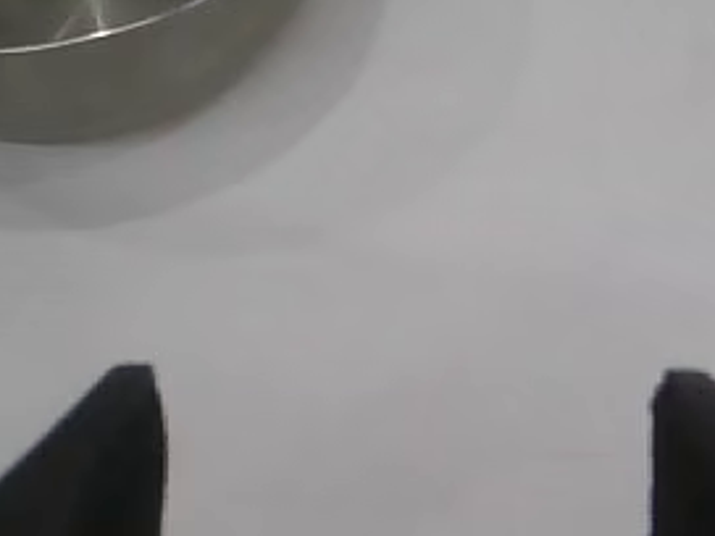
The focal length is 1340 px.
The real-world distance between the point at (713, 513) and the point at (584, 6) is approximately 37 centimetres.
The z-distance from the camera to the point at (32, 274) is 40 centimetres.
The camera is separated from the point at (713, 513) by 10 centimetres.
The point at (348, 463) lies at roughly 36 centimetres from the camera.
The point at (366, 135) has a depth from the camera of 43 centimetres.
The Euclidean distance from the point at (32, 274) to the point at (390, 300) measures 10 centimetres.
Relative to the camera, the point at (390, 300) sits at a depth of 39 centimetres.
